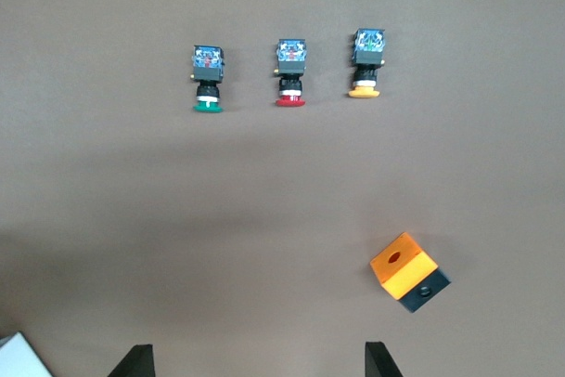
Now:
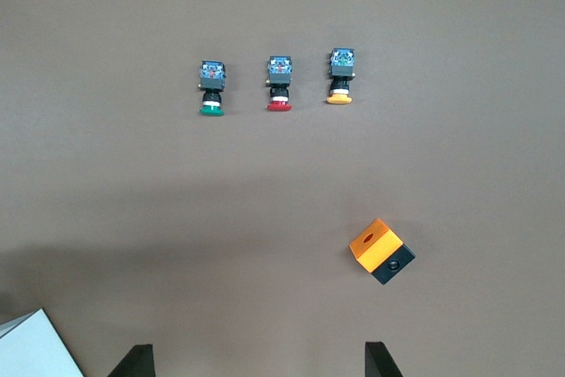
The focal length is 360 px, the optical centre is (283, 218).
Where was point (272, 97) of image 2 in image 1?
[282, 91]
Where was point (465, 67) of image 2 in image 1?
[520, 51]
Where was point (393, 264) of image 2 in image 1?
[425, 290]
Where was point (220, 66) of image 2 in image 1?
[217, 52]
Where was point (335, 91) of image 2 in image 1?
[359, 83]
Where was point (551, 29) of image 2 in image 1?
out of view
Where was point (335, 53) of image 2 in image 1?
[361, 35]
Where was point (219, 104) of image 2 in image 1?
[217, 99]
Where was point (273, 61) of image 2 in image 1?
[283, 46]
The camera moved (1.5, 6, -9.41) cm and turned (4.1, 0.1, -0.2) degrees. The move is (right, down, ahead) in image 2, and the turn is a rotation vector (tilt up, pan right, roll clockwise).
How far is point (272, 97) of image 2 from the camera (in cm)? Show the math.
Match in image 1: (282, 91)
Lens distortion: small
With the camera's turn undone = (282, 91) rotated by (-4.1, -0.1, 0.2) degrees = (282, 119)
Disparity in y = 119 − 97 = 22 px
Pixels from centre = 119 − 218 = -99 px
Depth = (focal length × move down − pixels from centre × move ahead) / disparity = (360 × 6 − (-99) × (-9.41)) / 22 = (2160 − 931.59) / 22 = 1228.41 / 22 = 55.8 cm
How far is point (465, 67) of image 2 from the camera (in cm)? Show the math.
Match in image 1: (520, 51)
Lens distortion: small
With the camera's turn undone = (520, 51) rotated by (-4.1, -0.1, 0.2) degrees = (513, 82)
Disparity in x = 513 − 465 = 48 px
Pixels from centre = 513 − 283 = 230 px
Depth = (focal length × move right − pixels from centre × move ahead) / disparity = (360 × 1.5 − 230 × (-9.41)) / 48 = (540 − (-2164.3)) / 48 = 2704.3 / 48 = 56.3 cm
